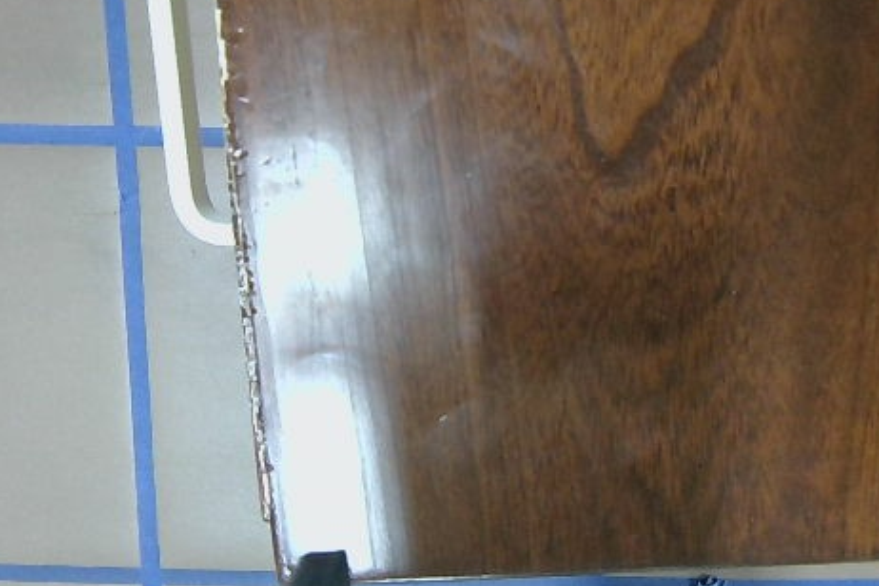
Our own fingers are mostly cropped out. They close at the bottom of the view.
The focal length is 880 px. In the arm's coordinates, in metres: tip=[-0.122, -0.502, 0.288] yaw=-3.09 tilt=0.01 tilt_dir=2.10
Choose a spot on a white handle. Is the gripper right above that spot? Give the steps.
White handle: pixel (200, 217)
Going straight down, the gripper lands at: (591, 421)
Error right in the image ≈ -0.124 m
Error up in the image ≈ 0.053 m
Image right, in the arm's axes = (cos(yaw), sin(yaw)) = (cos(-3.09), sin(-3.09)) = (-0.999, -0.052)
Image up, in the arm's axes = (-sin(yaw), cos(yaw)) = (0.052, -0.999)
Move = error right * image right + error up * image up = -0.124 * (-0.999, -0.052) + 0.053 * (0.052, -0.999) = (0.127, -0.046) m
Goal = tip + move = (-0.122, -0.502) + (0.127, -0.046) = (0.005, -0.548) m
Length of the move = sqrt(0.127^2 + (-0.046)^2) = 0.135 m
Lined up (within 0.02 m)? 0.135 >= 0.02, so no
